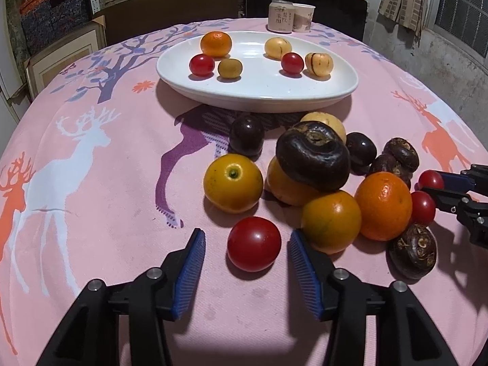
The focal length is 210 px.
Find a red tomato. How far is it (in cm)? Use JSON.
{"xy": [254, 241], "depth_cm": 10.1}
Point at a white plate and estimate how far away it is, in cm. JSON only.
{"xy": [262, 88], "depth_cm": 22.2}
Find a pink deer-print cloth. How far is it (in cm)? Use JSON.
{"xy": [118, 151], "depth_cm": 16.8}
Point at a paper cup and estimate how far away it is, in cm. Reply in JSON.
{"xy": [303, 12], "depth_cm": 39.4}
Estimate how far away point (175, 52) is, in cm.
24.4
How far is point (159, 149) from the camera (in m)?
0.169
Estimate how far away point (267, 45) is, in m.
0.271
